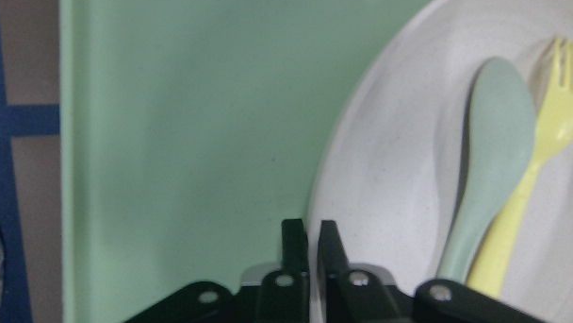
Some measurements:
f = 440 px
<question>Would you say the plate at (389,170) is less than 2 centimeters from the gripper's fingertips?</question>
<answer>no</answer>
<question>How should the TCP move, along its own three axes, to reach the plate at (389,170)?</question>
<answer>3.5 centimeters right, 2.1 centimeters up, 3.3 centimeters forward</answer>
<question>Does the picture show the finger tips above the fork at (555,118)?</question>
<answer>no</answer>
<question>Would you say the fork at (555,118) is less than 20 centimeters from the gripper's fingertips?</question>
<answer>yes</answer>
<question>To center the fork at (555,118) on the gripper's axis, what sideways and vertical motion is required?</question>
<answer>11.4 centimeters right, 4.0 centimeters up</answer>
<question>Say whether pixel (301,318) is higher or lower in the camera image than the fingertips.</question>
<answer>lower</answer>
